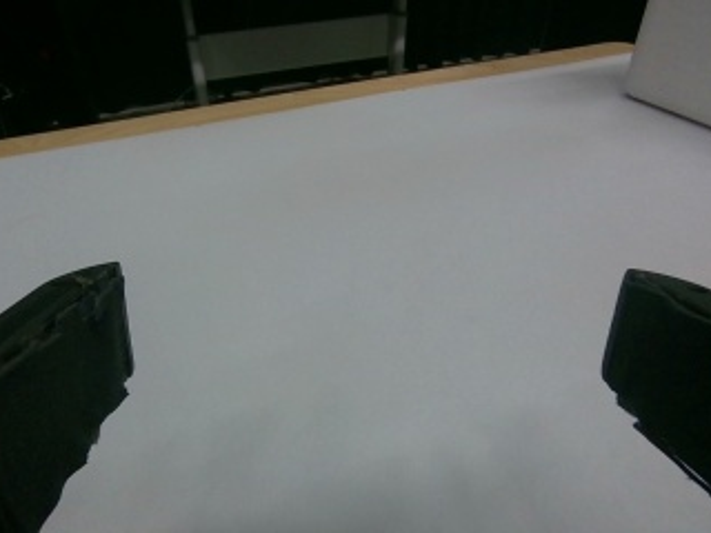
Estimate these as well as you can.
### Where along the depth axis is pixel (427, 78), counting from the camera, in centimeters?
55.2 centimeters

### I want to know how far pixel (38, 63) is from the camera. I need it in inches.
61.1 inches

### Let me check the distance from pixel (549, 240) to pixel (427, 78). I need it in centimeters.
33.8 centimeters

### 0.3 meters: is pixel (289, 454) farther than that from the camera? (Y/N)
N

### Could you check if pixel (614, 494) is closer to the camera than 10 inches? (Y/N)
Y

